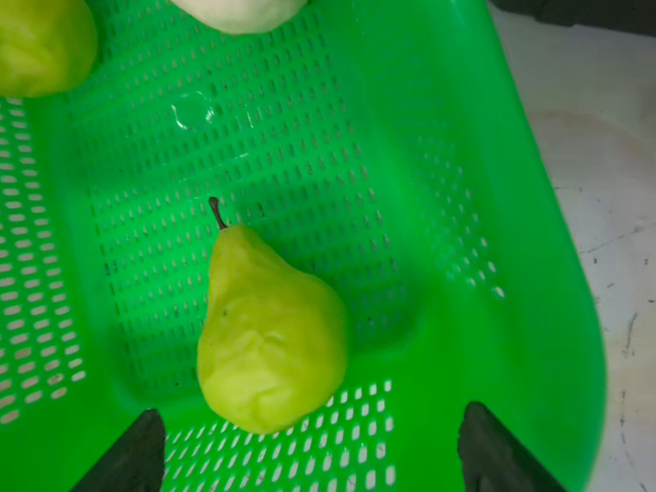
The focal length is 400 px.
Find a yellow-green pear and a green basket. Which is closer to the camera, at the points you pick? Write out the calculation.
Yellow-green pear: pixel (275, 331), depth ≈ 15.4 cm
Green basket: pixel (18, 229), depth ≈ 22.0 cm
Comparison: 15.4 < 22.0
Answer: yellow-green pear
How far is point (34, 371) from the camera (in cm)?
20.7
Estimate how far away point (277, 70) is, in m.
0.22
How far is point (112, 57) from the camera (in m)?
0.24
